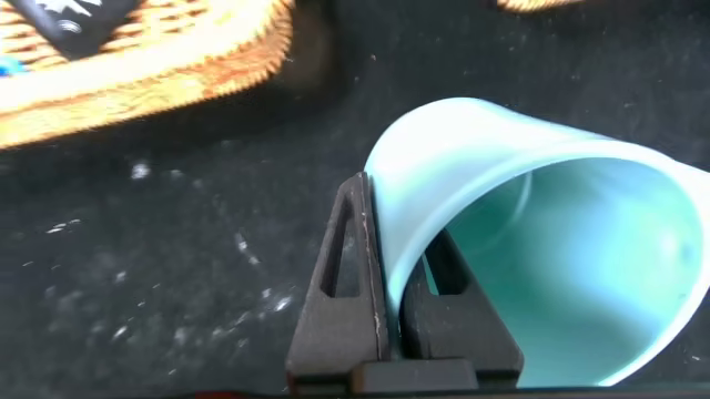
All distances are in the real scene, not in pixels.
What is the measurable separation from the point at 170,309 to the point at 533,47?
222 millimetres

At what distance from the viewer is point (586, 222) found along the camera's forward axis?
114 mm

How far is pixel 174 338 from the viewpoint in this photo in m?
0.174

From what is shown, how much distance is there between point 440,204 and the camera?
0.074 m

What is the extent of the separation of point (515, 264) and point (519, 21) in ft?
0.401

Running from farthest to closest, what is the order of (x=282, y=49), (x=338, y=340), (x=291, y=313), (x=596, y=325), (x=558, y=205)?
(x=291, y=313) > (x=282, y=49) > (x=558, y=205) > (x=596, y=325) > (x=338, y=340)

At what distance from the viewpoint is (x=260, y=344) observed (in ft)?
0.593

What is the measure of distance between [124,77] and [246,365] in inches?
5.72

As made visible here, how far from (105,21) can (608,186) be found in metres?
0.187

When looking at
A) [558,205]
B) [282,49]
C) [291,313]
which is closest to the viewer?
[558,205]

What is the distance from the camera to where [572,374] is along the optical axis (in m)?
0.099

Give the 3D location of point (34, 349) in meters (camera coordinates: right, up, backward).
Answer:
(-0.146, -0.071, -0.166)

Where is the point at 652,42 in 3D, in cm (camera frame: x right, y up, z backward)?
(16.1, 8.2, -18.8)

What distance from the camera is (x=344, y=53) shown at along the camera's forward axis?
0.550ft

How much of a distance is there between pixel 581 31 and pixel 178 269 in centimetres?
23.4

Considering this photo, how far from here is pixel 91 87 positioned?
9.7 centimetres

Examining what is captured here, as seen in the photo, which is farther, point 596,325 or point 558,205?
point 558,205

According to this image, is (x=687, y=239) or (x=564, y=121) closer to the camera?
(x=687, y=239)

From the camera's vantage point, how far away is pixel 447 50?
6.83 inches

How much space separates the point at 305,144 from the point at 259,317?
8.9 centimetres

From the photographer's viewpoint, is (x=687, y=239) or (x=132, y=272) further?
(x=132, y=272)

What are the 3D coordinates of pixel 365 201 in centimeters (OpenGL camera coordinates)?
(0.5, -0.1, -9.7)

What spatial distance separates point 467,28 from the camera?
173mm
